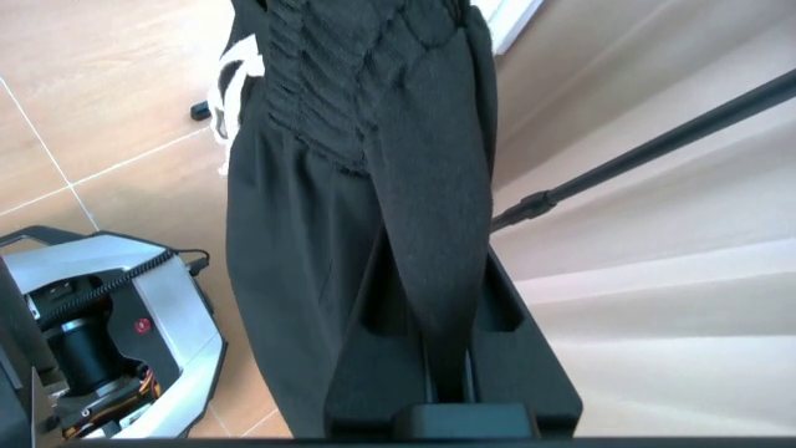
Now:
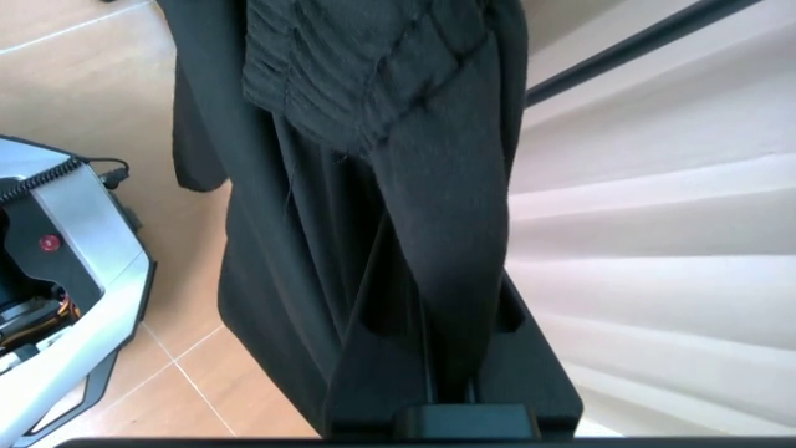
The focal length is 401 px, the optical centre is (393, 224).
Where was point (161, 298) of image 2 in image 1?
[227, 378]
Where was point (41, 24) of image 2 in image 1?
[148, 142]
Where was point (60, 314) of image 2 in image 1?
[140, 392]
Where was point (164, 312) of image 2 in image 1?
[229, 393]
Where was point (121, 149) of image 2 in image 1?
[201, 241]
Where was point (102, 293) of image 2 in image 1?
[181, 371]
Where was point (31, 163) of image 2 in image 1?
[135, 256]
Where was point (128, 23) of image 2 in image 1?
[213, 135]
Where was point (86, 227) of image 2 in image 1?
[172, 310]
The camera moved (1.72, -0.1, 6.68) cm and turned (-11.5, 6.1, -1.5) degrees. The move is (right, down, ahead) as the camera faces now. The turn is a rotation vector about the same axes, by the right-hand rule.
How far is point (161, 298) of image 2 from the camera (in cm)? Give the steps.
Match in image 1: (227, 378)
Lens distortion: small
With the camera's turn undone = (227, 378) rotated by (11.5, -6.1, 1.5) degrees = (182, 292)
Disparity in x = 182 - 161 = 21 px
Pixels from centre = 182 - 393 = -211 px
Depth = (focal length * move right - pixels from centre * move ahead) / disparity = (401 * 1.72 - (-211) * 6.68) / 21 = (689.72 - (-1409.48)) / 21 = 2099.2 / 21 = 100.0 cm
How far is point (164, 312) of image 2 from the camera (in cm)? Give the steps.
Match in image 1: (229, 393)
Lens distortion: small
With the camera's turn undone = (229, 393) rotated by (11.5, -6.1, 1.5) degrees = (185, 306)
Disparity in x = 185 - 164 = 21 px
Pixels from centre = 185 - 393 = -208 px
Depth = (focal length * move right - pixels from centre * move ahead) / disparity = (401 * 1.72 - (-208) * 6.68) / 21 = (689.72 - (-1389.44)) / 21 = 2079.16 / 21 = 99.0 cm
